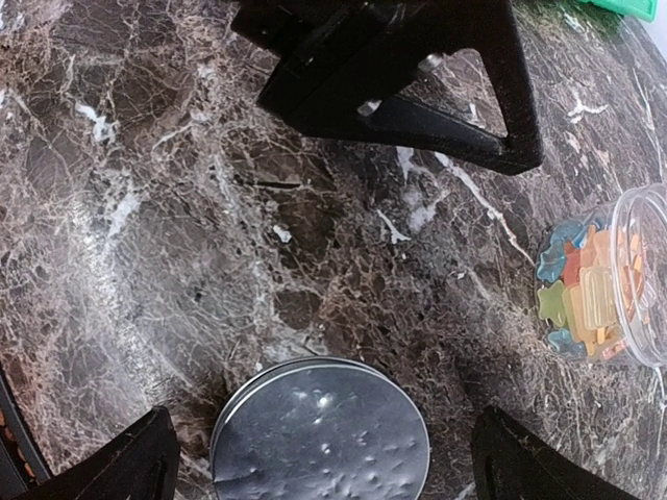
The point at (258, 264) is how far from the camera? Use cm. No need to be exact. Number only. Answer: 13
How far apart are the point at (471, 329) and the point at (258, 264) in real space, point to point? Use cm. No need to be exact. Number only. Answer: 10
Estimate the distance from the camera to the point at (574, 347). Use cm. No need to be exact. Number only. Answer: 14
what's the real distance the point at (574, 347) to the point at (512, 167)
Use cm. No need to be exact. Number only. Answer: 10
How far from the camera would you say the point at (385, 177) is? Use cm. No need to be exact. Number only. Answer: 15
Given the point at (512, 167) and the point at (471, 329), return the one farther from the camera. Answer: point at (471, 329)
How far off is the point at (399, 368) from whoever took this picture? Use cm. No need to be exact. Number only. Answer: 14
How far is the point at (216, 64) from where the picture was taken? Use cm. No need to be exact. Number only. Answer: 15
